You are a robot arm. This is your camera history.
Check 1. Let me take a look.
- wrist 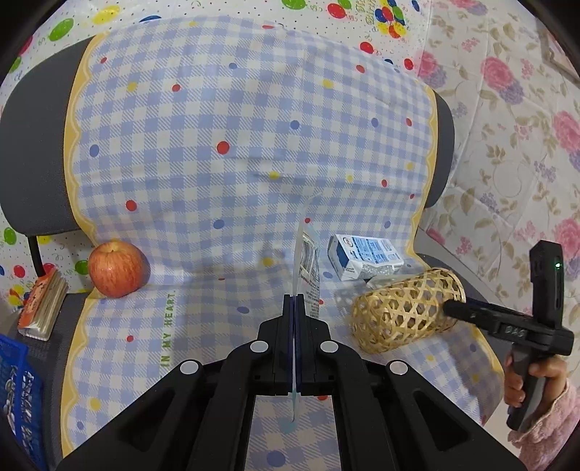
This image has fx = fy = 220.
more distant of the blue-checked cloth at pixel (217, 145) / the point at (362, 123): The point at (362, 123).
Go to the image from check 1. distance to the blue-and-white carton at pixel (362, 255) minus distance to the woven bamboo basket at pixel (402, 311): 12.9 centimetres.
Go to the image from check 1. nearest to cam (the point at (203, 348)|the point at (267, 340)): The point at (267, 340).
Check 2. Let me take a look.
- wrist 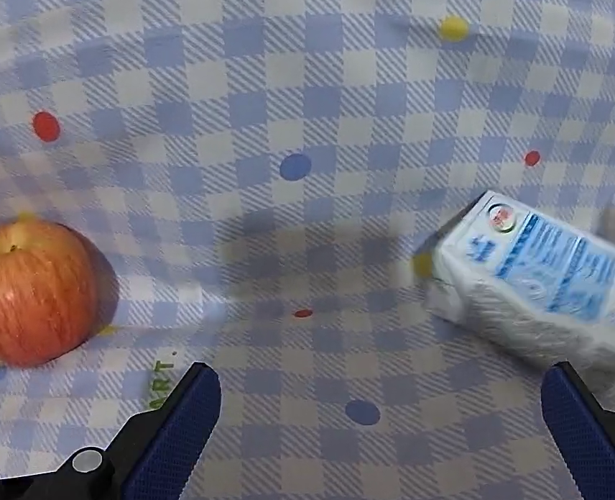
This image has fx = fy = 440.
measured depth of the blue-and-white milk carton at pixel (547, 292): 17.6 centimetres.
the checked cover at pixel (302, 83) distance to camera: 17.1 centimetres.
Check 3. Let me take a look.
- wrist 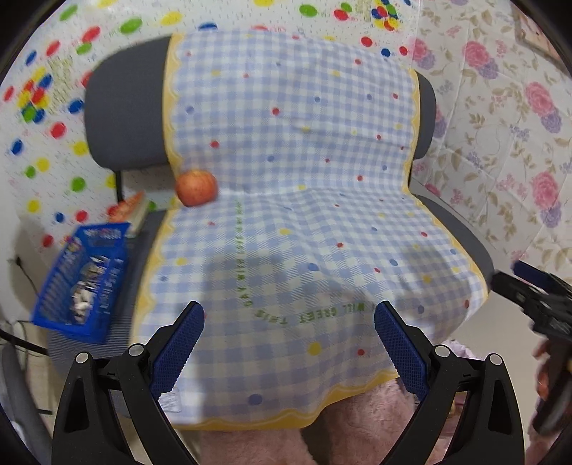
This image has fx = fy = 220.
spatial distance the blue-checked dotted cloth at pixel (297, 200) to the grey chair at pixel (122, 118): 39.4 centimetres.
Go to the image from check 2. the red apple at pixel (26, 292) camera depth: 18.0 centimetres.
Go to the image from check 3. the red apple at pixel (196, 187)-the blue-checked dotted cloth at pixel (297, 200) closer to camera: The red apple.
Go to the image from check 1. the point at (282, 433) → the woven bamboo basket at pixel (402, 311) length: 15.9 centimetres.
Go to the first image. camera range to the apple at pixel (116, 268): 20.8 centimetres.
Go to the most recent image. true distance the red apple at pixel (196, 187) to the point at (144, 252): 15.1 centimetres.
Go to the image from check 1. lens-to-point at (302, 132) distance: 25.0 centimetres.
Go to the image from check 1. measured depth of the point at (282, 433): 13.2 centimetres.
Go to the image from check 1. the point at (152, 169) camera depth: 19.8 centimetres.
